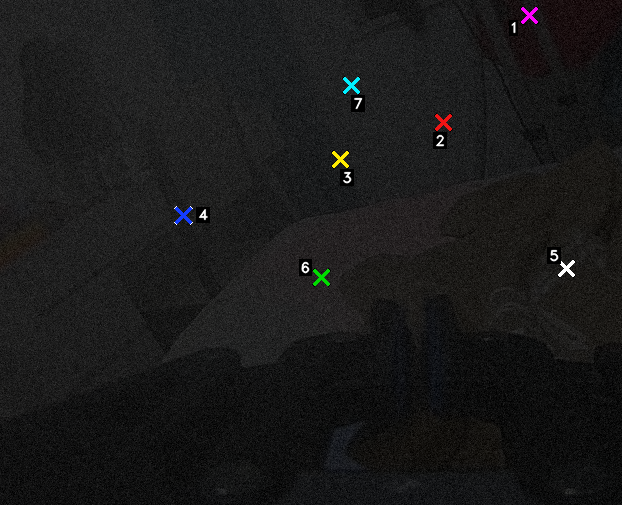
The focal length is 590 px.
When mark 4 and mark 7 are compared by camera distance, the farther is mark 7.
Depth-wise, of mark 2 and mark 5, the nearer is mark 5.
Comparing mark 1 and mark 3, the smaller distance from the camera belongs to mark 1.
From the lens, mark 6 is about 2 feet away.
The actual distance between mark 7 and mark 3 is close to 1 foot.
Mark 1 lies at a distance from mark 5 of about 3 feet.
